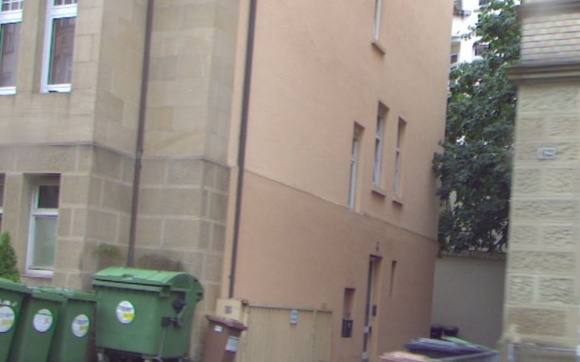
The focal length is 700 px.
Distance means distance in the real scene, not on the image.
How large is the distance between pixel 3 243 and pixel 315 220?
6.09 metres

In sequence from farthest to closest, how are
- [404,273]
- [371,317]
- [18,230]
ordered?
[404,273] → [371,317] → [18,230]

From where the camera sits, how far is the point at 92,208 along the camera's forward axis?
10666 millimetres

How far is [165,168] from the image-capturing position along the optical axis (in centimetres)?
1129

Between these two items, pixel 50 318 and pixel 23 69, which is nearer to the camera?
pixel 50 318

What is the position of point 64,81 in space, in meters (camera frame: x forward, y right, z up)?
(12.16, -3.61, 1.50)

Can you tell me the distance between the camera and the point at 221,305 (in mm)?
11147

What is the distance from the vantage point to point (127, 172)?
37.3ft

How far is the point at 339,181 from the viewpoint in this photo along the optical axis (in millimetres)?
15305

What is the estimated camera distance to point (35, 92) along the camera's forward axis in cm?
1160

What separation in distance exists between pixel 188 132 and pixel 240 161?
1.00m

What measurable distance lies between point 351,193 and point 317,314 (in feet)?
11.3

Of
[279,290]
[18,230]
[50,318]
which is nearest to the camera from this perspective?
[50,318]

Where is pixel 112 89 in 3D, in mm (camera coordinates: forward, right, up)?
(11198, -2639, 1272)

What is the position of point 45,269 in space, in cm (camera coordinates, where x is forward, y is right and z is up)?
(1101, -369, -133)

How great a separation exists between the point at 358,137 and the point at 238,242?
5.76 m

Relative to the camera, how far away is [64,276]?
10582 mm

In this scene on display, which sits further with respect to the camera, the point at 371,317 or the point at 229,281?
the point at 371,317

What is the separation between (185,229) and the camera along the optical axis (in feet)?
35.9

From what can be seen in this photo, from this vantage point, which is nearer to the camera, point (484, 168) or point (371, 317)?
point (371, 317)

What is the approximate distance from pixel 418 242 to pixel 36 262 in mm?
11331

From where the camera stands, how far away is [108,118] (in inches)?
437

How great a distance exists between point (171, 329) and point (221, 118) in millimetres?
3382
